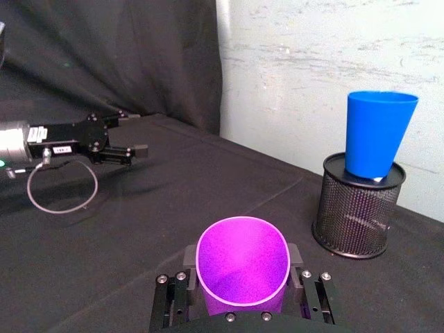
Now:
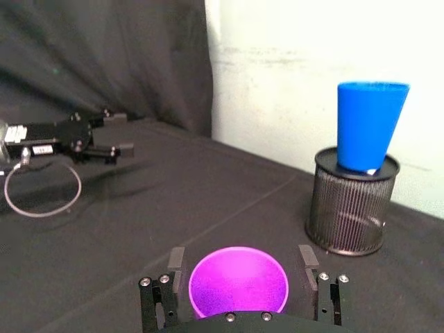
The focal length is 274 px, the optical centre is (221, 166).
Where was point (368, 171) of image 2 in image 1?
[375, 179]
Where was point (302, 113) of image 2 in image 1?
[311, 112]
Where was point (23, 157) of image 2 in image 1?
[45, 157]
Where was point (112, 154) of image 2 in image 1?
[127, 155]
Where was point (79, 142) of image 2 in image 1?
[96, 143]
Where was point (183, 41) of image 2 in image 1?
[194, 38]
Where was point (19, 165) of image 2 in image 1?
[41, 164]
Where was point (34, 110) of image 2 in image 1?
[48, 106]
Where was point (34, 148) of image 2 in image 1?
[54, 148]
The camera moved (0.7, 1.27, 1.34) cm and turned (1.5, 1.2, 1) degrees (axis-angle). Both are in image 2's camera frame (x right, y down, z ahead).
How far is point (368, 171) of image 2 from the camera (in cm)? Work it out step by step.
Same point in image 1: (375, 179)
Lens distortion: small
Without the rotation = (375, 179) rotated by (-1.5, -1.2, -1) degrees = (368, 183)
Disparity in y = 183 - 171 = 12 px
Pixels from centre = 183 - 166 = 17 px
Depth = (focal length × move down - pixels from centre × move ahead) / disparity = (274 × 1.27 - 17 × 1.34) / 12 = (347.98 - 22.78) / 12 = 325.2 / 12 = 27.1 cm
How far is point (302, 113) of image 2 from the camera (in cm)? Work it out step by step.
Same point in image 1: (311, 112)
Lens distortion: small
Without the rotation = (311, 112) rotated by (-1.5, -1.2, -1) degrees = (303, 118)
Disparity in y = 118 - 113 = 5 px, too small to triangulate
Depth by eye ≈ 78.0 cm
